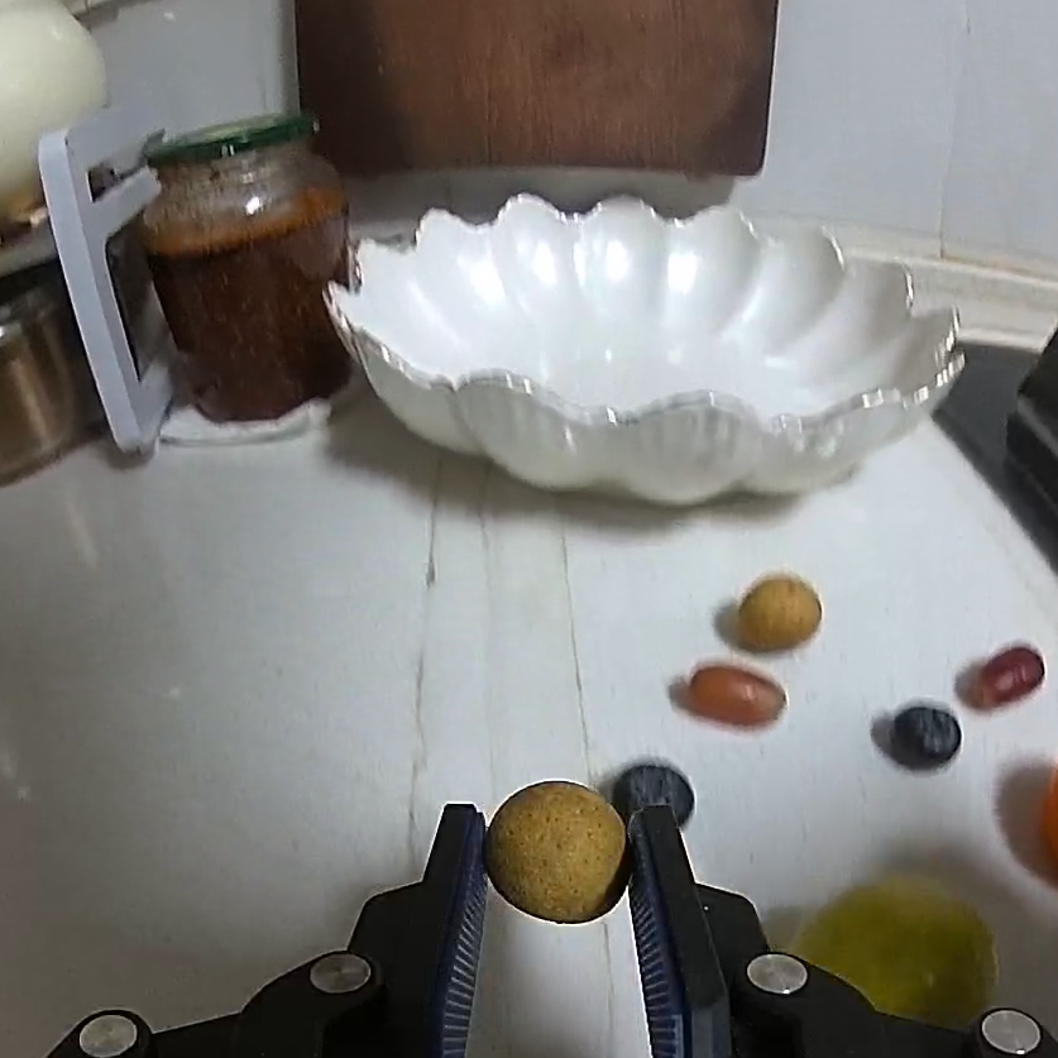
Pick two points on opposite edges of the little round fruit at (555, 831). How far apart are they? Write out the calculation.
True size ≈ 2.1 cm
Edge pixels: (555, 781), (555, 922)
Size in the image = 922 - 781 = 141 px
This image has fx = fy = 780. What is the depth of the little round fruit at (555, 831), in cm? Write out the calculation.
Distance = focal length × true size / size in the image = 780 × 2.1 / 141 = 11.6 cm
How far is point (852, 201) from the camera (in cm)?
43.5
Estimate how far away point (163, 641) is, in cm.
25.3
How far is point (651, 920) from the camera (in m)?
0.089
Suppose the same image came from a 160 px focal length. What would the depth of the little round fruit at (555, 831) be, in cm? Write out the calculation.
Distance = focal length × true size / size in the image = 160 × 2.1 / 141 = 2.4 cm
